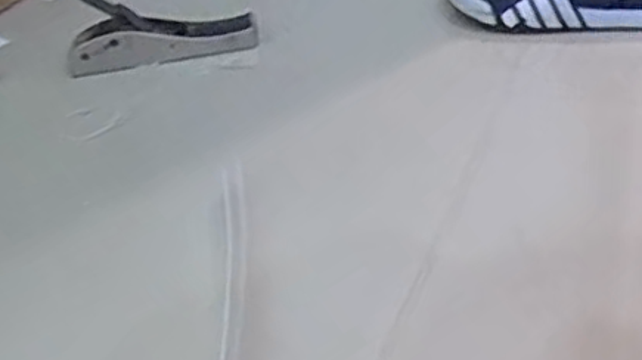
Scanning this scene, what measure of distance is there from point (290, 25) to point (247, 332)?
1.658 ft

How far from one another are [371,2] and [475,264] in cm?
49.2

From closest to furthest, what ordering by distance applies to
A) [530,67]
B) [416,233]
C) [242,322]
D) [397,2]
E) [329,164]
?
[242,322] < [416,233] < [329,164] < [530,67] < [397,2]

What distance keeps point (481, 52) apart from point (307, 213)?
321 mm

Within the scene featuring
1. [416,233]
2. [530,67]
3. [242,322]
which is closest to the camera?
[242,322]

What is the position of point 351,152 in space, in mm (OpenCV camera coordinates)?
(26, -23, 729)

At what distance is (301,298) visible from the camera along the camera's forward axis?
1.960ft

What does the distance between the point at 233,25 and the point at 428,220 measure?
0.39 m

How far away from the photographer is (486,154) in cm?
71.5

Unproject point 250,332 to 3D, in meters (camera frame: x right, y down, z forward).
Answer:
(-0.047, 0.101, 0.572)

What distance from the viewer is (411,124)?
0.76 meters

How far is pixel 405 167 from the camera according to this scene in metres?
0.71

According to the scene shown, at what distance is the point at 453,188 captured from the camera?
684 mm

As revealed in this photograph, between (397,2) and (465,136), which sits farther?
(397,2)

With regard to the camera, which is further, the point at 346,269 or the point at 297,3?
the point at 297,3

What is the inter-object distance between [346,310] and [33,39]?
0.62 meters

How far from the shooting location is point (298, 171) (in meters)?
0.71

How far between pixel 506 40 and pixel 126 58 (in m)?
0.41

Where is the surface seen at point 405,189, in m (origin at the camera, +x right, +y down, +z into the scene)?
(0.067, 0.008, 0.685)

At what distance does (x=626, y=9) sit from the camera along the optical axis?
852mm

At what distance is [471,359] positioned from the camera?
556 mm

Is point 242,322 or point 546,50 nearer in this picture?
point 242,322

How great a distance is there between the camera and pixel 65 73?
94.3 cm
